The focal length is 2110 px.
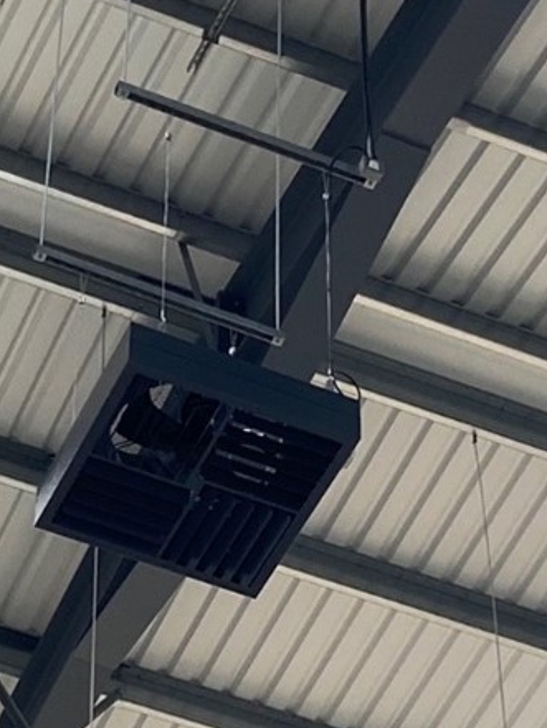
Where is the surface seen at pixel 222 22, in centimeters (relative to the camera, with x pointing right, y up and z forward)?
(-30, 194, 1215)

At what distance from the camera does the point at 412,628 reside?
574 inches

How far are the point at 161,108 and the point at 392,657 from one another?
5747mm

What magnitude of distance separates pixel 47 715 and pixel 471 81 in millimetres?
4999

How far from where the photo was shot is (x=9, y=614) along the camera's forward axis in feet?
46.9

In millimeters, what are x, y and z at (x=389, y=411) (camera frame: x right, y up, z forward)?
(746, -311, 13709)

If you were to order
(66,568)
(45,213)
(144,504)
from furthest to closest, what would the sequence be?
(66,568) → (45,213) → (144,504)

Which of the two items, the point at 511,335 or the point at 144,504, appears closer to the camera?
the point at 144,504

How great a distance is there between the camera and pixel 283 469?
9.60 metres

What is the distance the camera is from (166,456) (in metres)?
9.60

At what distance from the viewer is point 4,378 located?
13.4 meters

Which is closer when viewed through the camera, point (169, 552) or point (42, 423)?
point (169, 552)

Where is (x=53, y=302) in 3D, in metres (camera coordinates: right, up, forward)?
(-1.37, 0.38, 13.17)

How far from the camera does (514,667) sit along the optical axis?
14.7m

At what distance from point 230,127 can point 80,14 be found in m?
2.31

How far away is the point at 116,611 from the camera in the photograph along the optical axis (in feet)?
43.0

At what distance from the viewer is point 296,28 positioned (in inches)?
492

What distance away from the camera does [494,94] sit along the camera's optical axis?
12.8 m

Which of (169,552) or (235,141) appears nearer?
(169,552)

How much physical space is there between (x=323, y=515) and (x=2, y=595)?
7.35ft

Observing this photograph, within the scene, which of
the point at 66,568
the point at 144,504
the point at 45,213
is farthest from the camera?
the point at 66,568

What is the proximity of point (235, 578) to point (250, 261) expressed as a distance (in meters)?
3.10

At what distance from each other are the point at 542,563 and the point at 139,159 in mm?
4083
